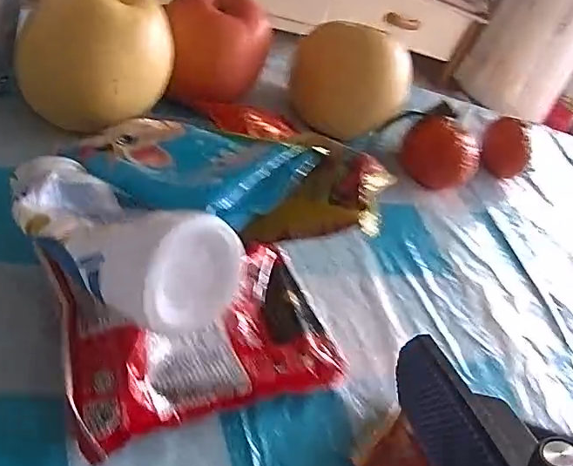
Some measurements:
The spot at pixel [498, 238] appears at a camera distance of 0.366 meters.
The spot at pixel [570, 234] appears at a camera distance of 0.432 meters.
The spot at pixel [552, 122] appears at a camera distance of 1.993 meters.
The spot at pixel [279, 461] appears at a camera distance of 0.186 meters.
